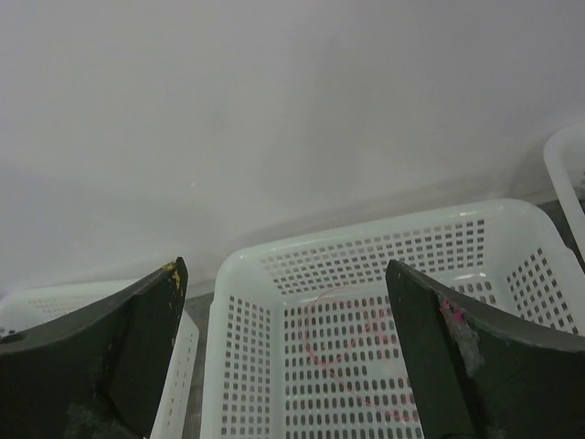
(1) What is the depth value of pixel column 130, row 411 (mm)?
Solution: 97 mm
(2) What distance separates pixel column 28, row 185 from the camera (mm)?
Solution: 353 mm
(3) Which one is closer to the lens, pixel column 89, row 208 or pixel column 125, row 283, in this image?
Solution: pixel column 89, row 208
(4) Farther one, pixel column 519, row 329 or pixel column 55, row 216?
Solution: pixel column 55, row 216
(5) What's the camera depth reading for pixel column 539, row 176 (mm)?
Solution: 425 mm
